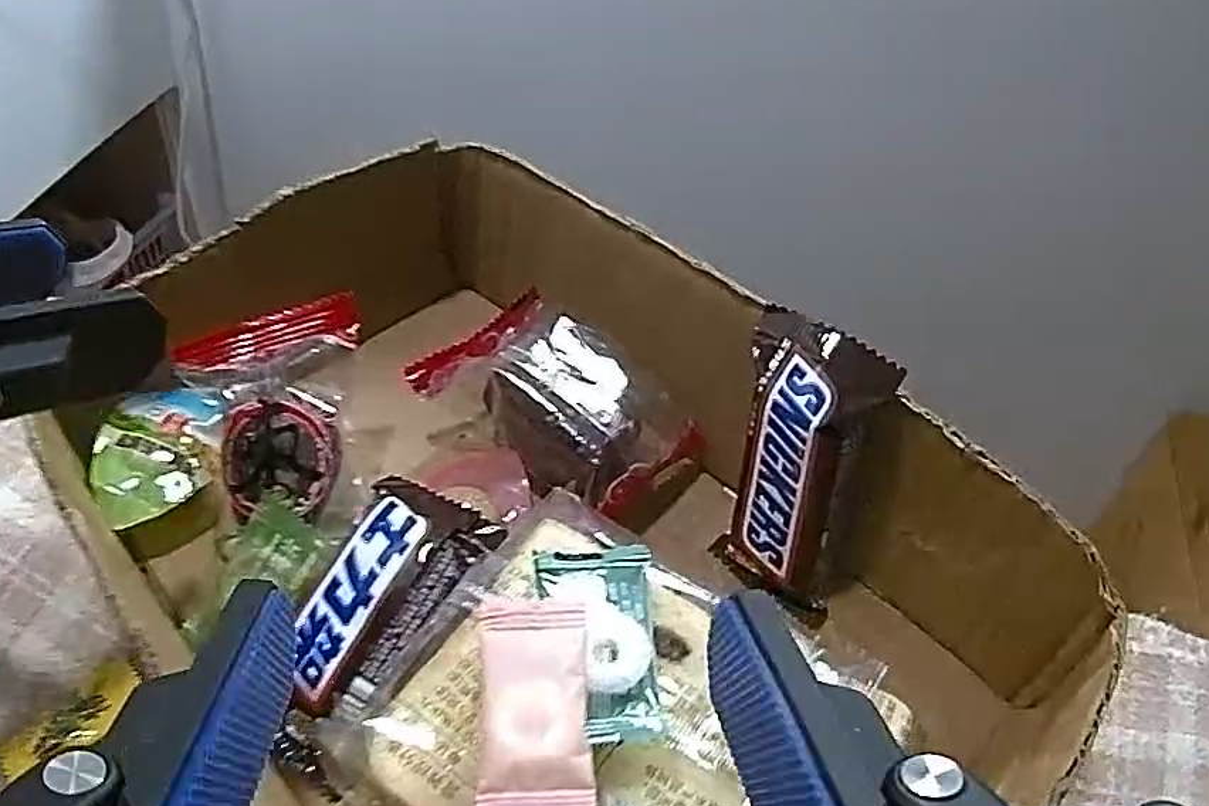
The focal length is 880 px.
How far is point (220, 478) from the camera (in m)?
0.25
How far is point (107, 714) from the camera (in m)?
0.20
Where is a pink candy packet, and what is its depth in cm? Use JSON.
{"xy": [539, 781], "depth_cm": 15.0}
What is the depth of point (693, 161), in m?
0.63
